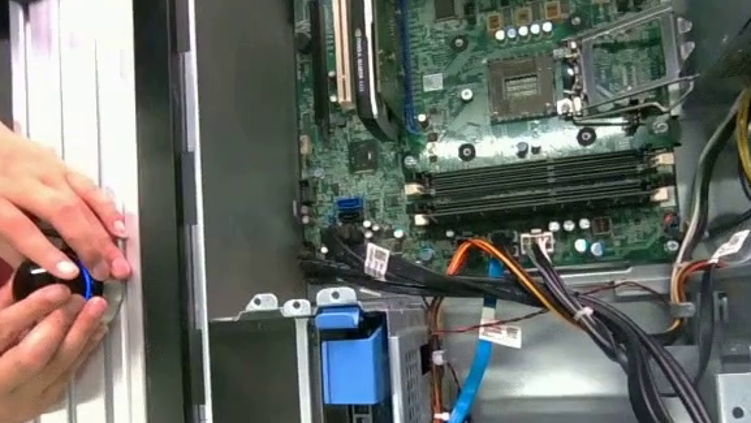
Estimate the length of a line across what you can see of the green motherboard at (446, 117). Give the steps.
Real size ≈ 24.7 cm
Edge pixels: (300, 117), (674, 117)
Size in the image = 674 - 300 = 374 px
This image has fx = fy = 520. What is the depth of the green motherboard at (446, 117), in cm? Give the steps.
Depth = focal length × real size / size in the image = 520 × 24.7 / 374 = 34.3 cm
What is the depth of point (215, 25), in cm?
25.1
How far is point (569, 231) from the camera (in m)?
0.315
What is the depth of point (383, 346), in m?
0.218
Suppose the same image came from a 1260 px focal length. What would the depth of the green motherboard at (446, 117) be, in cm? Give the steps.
Depth = focal length × real size / size in the image = 1260 × 24.7 / 374 = 83.2 cm
